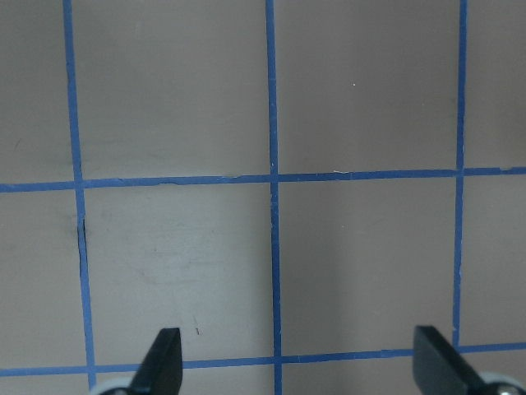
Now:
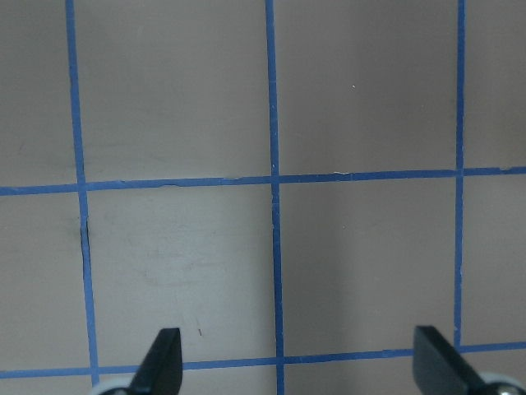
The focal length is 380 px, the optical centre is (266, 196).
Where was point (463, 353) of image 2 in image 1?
[462, 353]
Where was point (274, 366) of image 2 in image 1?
[272, 365]
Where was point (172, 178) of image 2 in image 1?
[170, 176]
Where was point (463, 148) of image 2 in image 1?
[464, 148]
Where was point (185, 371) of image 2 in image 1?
[184, 370]
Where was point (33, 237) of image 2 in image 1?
[29, 235]
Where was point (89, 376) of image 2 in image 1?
[85, 375]
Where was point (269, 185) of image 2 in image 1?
[268, 184]
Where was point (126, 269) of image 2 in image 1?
[123, 267]
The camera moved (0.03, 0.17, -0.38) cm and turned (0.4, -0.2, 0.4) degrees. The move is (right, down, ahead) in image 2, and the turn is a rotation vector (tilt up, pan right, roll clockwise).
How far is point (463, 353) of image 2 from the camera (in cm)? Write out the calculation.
Match in image 1: (462, 353)
Lens distortion: small
Without the rotation = (462, 353) rotated by (-0.4, 0.2, -0.4) degrees = (465, 355)
Parallax in x = 465 - 463 = 2 px, too small to triangulate
Depth by eye ≈ 51.4 cm
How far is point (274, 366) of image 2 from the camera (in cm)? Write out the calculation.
Match in image 1: (272, 365)
Lens distortion: small
Without the rotation = (272, 365) rotated by (-0.4, 0.2, -0.4) degrees = (275, 368)
Parallax in y = 368 - 366 = 2 px, too small to triangulate
Depth by eye ≈ 50.3 cm
